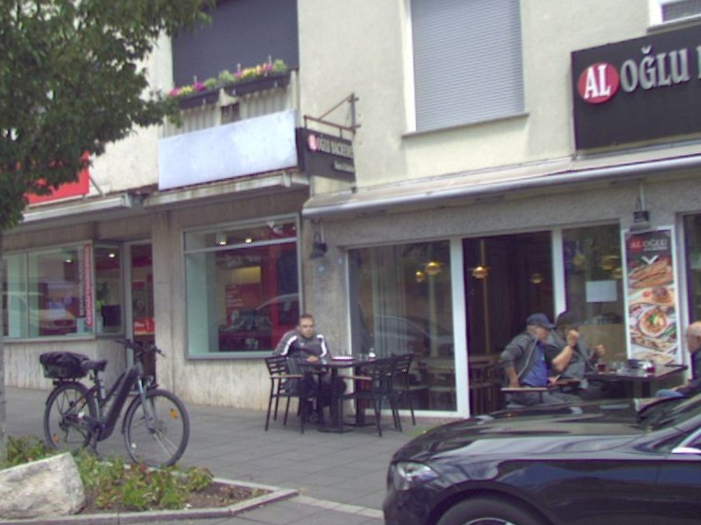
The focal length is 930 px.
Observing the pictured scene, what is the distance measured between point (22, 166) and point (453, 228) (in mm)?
5012

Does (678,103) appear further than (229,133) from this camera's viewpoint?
No

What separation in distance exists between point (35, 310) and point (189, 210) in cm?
409

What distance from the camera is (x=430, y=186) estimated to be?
11.1 metres

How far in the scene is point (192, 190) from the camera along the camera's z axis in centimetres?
1303

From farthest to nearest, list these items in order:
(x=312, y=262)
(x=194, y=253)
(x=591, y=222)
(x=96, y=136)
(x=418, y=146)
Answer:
(x=194, y=253), (x=312, y=262), (x=418, y=146), (x=591, y=222), (x=96, y=136)

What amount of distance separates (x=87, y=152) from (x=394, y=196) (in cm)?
427

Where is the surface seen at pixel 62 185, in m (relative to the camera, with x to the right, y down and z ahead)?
(-2.57, -0.68, 8.02)

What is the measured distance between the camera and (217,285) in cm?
1426

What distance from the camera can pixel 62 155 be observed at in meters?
7.73

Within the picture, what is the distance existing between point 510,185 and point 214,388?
4980 millimetres

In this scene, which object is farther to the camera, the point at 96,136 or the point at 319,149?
the point at 319,149

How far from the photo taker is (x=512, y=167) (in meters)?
10.6

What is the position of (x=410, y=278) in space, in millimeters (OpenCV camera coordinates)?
(788, 222, 13411)

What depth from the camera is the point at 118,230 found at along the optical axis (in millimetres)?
13817

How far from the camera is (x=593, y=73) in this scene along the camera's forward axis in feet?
33.0

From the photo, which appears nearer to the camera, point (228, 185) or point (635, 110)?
point (635, 110)

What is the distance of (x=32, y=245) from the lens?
14.8 m

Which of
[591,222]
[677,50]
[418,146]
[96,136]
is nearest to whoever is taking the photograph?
[96,136]

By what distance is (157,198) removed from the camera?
12383mm

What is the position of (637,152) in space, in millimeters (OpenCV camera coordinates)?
(2783, -1063, 9946)

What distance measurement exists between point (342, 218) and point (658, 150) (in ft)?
11.7

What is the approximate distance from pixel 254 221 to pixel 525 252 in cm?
617
